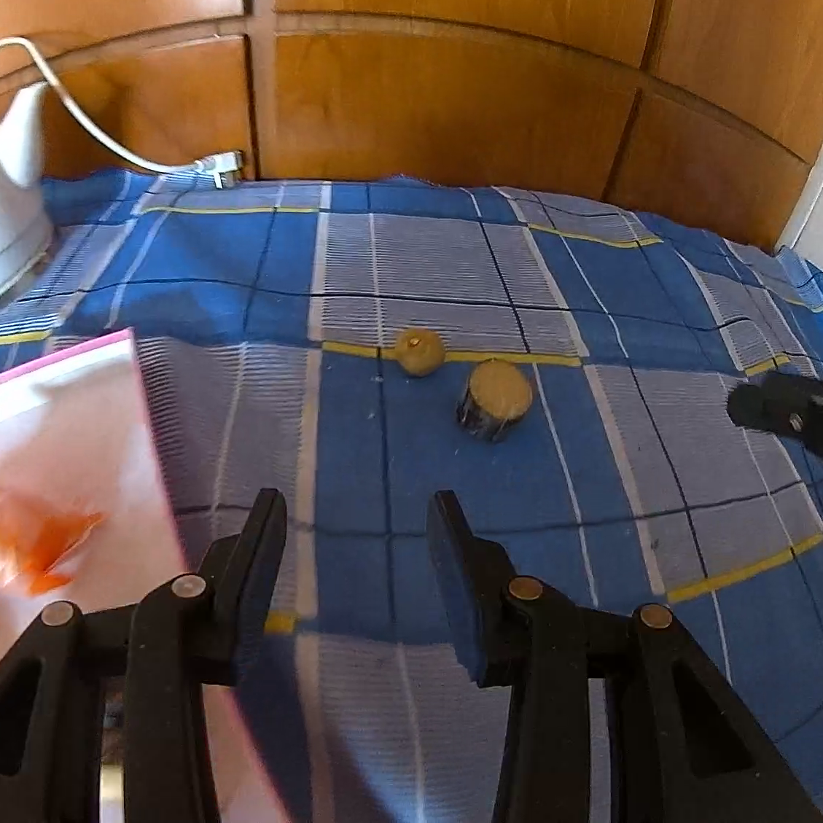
Is the small yellow-brown fruit seen at x=420, y=353 too wide for gripper fingers that max out at 10 mm?
A: No
B: Yes
-> B
To end up at the small yellow-brown fruit seen at x=420, y=353, should the bagged orange fruit seen at x=6, y=533 be nudged left or right?
A: left
B: right
-> B
Toward the small yellow-brown fruit seen at x=420, y=353, does the bagged orange fruit seen at x=6, y=533 need to move up or down in the image?
A: down
B: up
-> B
To be at the small yellow-brown fruit seen at x=420, y=353, must the bagged orange fruit seen at x=6, y=533 go farther from the camera or closer to it?
A: closer
B: farther
-> B
